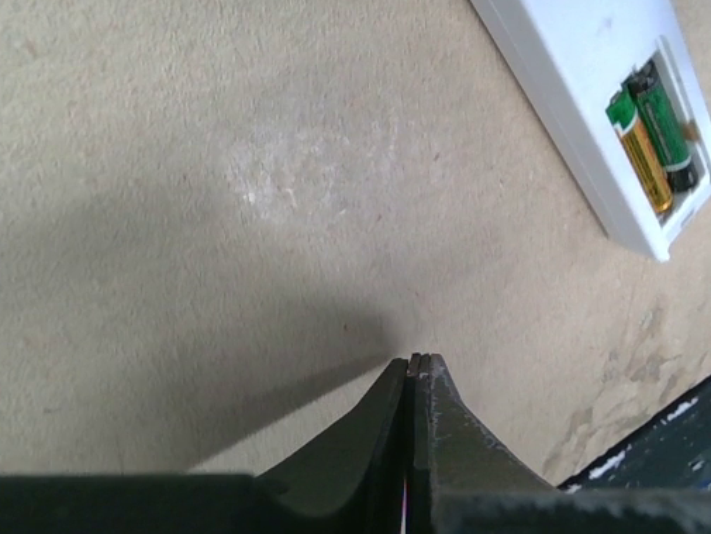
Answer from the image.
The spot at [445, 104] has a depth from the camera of 14 cm.
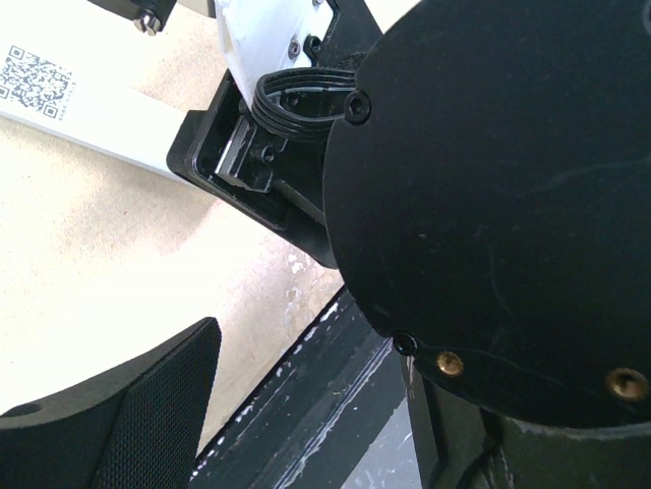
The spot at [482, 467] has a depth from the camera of 7 cm.
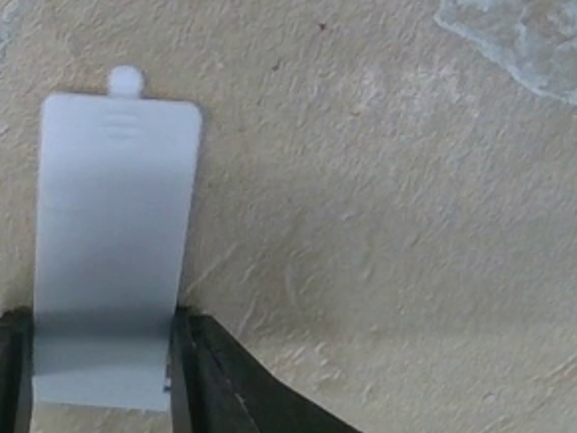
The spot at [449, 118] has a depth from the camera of 14 cm.
